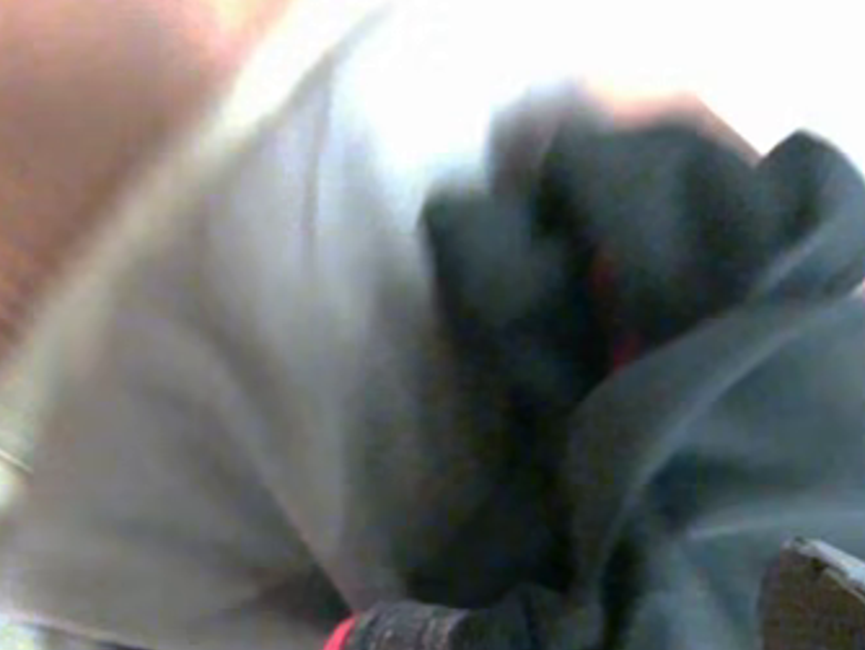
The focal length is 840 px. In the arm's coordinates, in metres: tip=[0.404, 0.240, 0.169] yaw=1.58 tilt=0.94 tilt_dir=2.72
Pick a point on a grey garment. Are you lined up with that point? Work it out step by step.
Grey garment: pixel (265, 472)
Where the gripper would land if lowered vertically: (77, 595)
Offset right in the image ≈ 0.042 m
Offset up in the image ≈ 0.033 m
Image right, in the arm's axes = (cos(yaw), sin(yaw)) = (cos(1.58), sin(1.58)) = (-0.009, 1.000)
Image up, in the arm's axes = (-sin(yaw), cos(yaw)) = (-1.000, -0.009)
Move = offset right × image right + offset up × image up = 0.042 × (-0.009, 1.000) + 0.033 × (-1.000, -0.009) = (-0.033, 0.042) m
Goal = tip + move = (0.404, 0.240) + (-0.033, 0.042) = (0.371, 0.282) m
Distance to move = √((-0.033)² + 0.042²) = 0.053 m
Lined up (within 0.02 m)? 0.053 ≥ 0.02, so no
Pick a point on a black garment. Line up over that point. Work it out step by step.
Black garment: pixel (651, 470)
Where the gripper would land if lowered vertically: (77, 595)
Offset right in the image ≈ 0.089 m
Offset up in the image ≈ 0.025 m
Image right, in the arm's axes = (cos(yaw), sin(yaw)) = (cos(1.58), sin(1.58)) = (-0.009, 1.000)
Image up, in the arm's axes = (-sin(yaw), cos(yaw)) = (-1.000, -0.009)
Move = offset right × image right + offset up × image up = 0.089 × (-0.009, 1.000) + 0.025 × (-1.000, -0.009) = (-0.026, 0.089) m
Goal = tip + move = (0.404, 0.240) + (-0.026, 0.089) = (0.378, 0.329) m
Distance to move = √((-0.026)² + 0.089²) = 0.093 m
Lined up before moving (within 0.02 m)? 0.093 ≥ 0.02, so no
